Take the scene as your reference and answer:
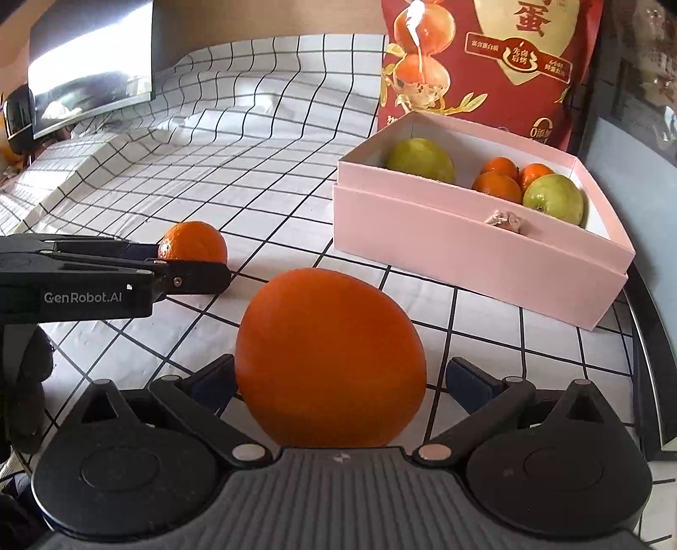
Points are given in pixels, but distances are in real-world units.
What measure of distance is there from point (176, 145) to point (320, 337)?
0.507 metres

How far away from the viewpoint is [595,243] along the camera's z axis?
0.137 metres

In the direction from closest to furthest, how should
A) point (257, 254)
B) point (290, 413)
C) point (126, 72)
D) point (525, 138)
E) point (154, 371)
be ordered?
1. point (290, 413)
2. point (154, 371)
3. point (257, 254)
4. point (525, 138)
5. point (126, 72)

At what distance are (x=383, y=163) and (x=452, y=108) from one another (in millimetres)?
139

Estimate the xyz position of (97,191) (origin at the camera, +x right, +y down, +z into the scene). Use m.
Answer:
(-0.349, -0.134, 0.337)

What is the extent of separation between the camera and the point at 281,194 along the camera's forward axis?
29.4cm

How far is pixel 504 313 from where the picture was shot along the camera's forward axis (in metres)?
0.185

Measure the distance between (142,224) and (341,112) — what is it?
1.024 feet

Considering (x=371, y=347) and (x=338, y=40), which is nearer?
(x=371, y=347)

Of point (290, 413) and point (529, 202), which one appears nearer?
point (290, 413)

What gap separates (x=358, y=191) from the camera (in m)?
0.188

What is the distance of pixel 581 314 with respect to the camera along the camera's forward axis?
166mm

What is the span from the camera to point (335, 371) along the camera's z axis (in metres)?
0.097

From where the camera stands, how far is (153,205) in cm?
29.1

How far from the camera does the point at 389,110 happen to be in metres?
0.372

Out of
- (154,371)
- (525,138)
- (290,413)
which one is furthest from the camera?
(525,138)

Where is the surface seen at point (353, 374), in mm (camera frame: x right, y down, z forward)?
(4, 28, 97)

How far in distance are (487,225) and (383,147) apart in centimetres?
12.8

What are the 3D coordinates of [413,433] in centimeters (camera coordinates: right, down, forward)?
(3.3, 6.8, 13.2)

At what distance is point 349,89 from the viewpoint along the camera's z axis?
0.425 metres

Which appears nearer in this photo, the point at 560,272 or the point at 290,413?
the point at 290,413

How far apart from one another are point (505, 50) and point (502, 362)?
308 mm

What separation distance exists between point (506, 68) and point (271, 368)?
1.151ft
